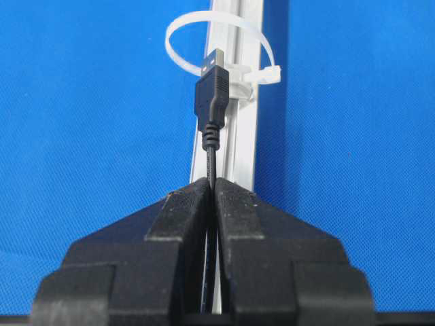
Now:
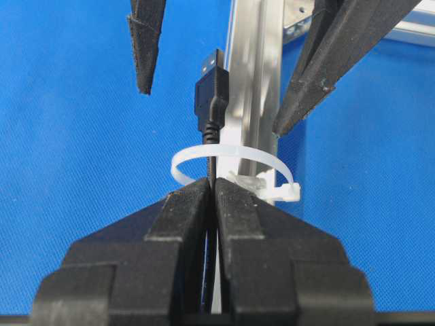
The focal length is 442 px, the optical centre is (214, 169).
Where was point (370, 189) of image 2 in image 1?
[347, 88]
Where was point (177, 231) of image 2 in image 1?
on the gripper
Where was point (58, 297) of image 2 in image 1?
on the gripper
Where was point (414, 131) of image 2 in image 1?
[388, 40]
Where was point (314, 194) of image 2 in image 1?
[296, 92]
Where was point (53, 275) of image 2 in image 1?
on the gripper
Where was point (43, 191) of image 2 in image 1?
[53, 86]
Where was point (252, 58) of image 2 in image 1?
out of view
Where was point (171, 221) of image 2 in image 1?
on the gripper
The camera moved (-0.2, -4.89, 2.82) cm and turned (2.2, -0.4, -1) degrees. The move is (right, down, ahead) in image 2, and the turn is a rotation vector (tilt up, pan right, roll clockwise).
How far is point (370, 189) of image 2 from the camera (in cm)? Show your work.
Match in image 1: (347, 88)
Lens distortion: small
Without the rotation = (347, 88) rotated by (-2.2, 0.4, 1) degrees = (351, 108)
Parallax in y = 108 − 189 = -81 px
Pixels from centre = 108 − 169 = -61 px
Depth = (focal length × move down − pixels from centre × move ahead) ÷ parallax = (442 × (-4.89) − (-61) × 2.82) ÷ (-81) = (-2161.38 − (-172.02)) ÷ (-81) = -1989.36 ÷ (-81) = 24.6 cm
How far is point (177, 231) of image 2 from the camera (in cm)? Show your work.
Match in image 1: it moves with the camera, so can't triangulate
Estimated depth ≈ 10.2 cm
